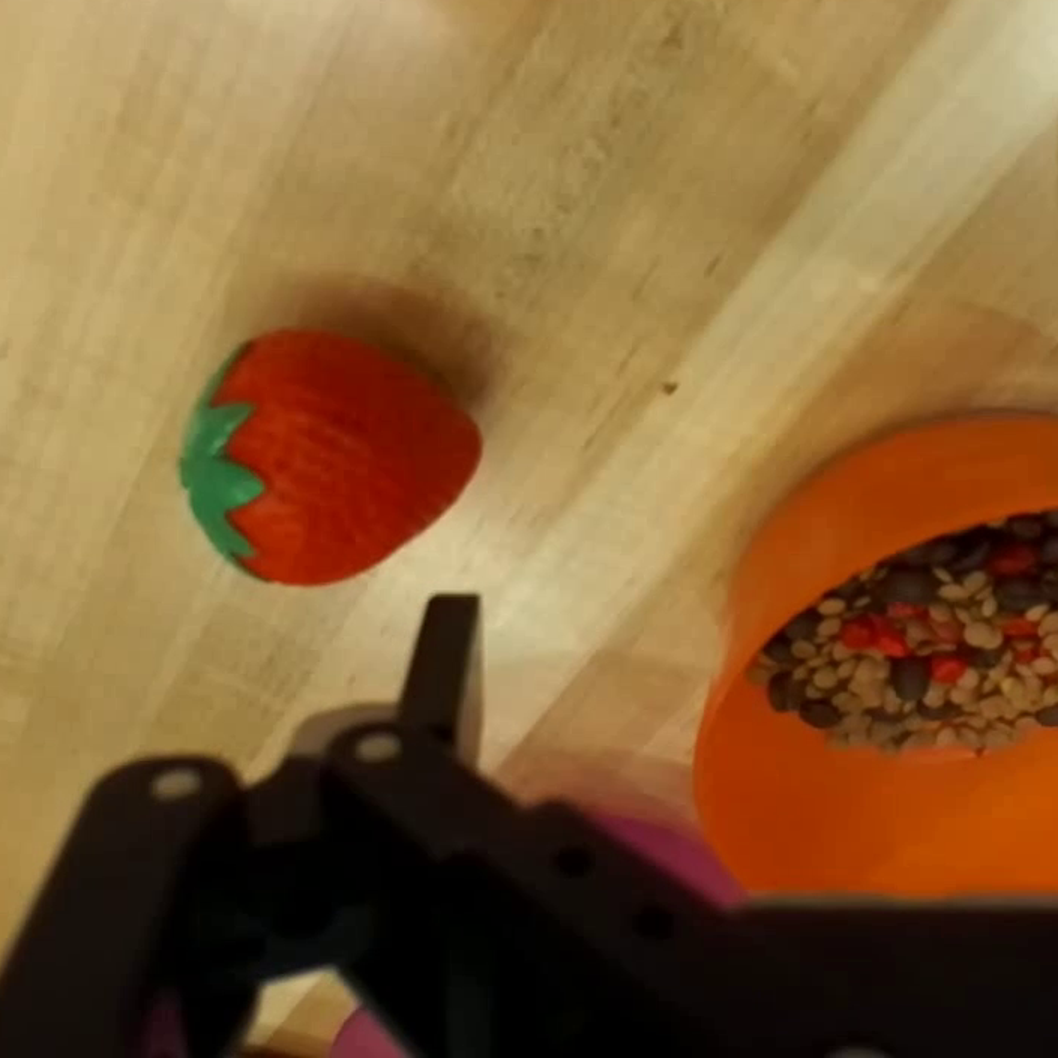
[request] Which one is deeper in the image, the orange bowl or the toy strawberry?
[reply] orange bowl
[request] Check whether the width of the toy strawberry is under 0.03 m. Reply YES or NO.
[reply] NO.
